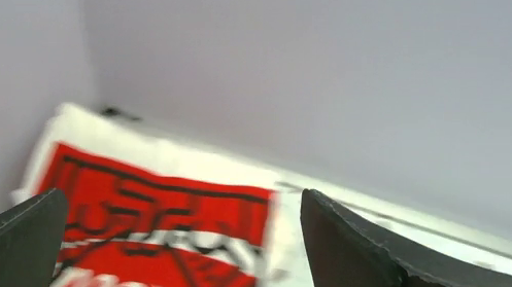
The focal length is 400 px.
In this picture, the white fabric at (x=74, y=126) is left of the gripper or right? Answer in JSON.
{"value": "left"}
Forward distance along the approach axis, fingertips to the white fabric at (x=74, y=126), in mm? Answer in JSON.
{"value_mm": 218}
